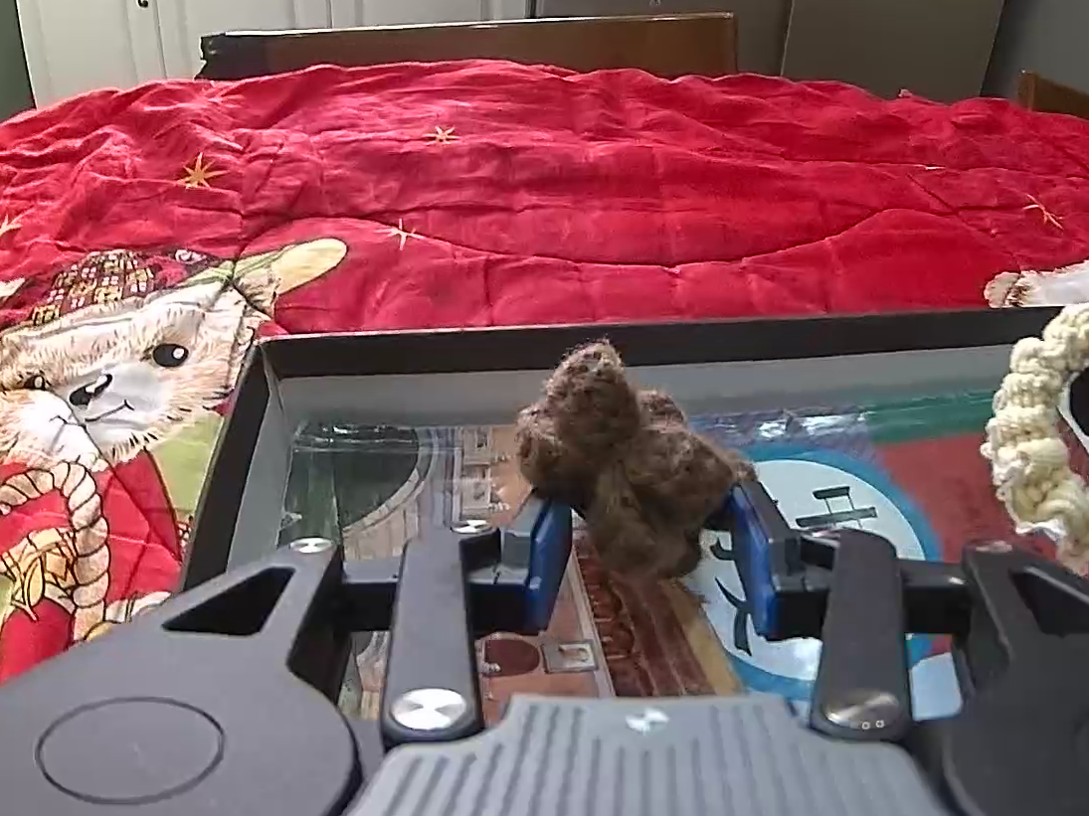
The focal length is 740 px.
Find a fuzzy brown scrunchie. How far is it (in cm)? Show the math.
Location: (605, 446)
Edges: (540, 397), (698, 532)
Apparent span = √((698 − 540)² + (532 − 397)²) = 208 px
Physical span ≈ 3.9 cm
Distance from the camera = focal length × physical span ÷ apparent span = 740 × 3.9 ÷ 208 = 13.9 cm
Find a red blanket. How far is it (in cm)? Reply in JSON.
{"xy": [63, 311], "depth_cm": 23.8}
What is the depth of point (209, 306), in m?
0.254
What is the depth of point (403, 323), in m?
0.262
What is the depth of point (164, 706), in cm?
5.2
